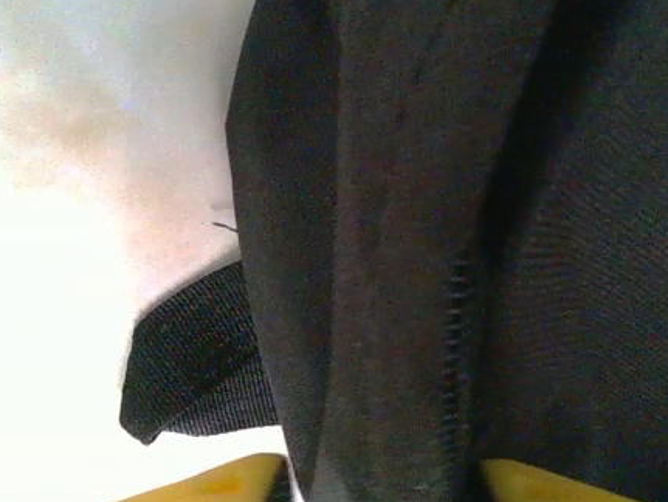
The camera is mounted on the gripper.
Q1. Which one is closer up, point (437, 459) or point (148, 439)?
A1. point (437, 459)

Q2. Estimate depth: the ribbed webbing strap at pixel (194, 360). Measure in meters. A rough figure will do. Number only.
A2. 0.16

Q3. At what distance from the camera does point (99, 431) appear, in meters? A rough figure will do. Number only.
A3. 0.17

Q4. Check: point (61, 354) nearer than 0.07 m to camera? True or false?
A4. False

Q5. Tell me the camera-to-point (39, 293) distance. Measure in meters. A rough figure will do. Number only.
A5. 0.15

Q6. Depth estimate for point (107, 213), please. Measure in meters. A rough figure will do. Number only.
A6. 0.15

